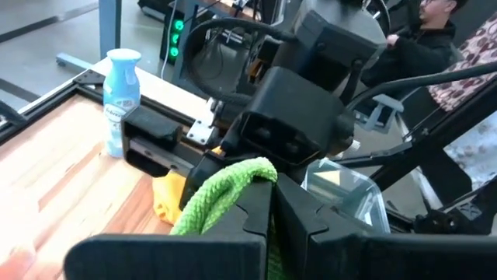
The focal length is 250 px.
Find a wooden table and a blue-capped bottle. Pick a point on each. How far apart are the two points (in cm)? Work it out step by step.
Wooden table: at (53, 179), depth ~ 45.3 cm
Blue-capped bottle: at (120, 98), depth ~ 41.9 cm
Offset across the image ~ 19.9 cm
Depth offset = 45.3 - 41.9 = 3.4 cm
Total distance = sqrt(offset across the image**2 + depth offset**2) = sqrt(19.9**2 + 3.4**2) = 20.2 cm
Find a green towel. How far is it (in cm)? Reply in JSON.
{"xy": [225, 194], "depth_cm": 9.5}
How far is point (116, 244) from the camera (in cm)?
3.4
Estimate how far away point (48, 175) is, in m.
0.45
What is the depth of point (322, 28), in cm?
15.7
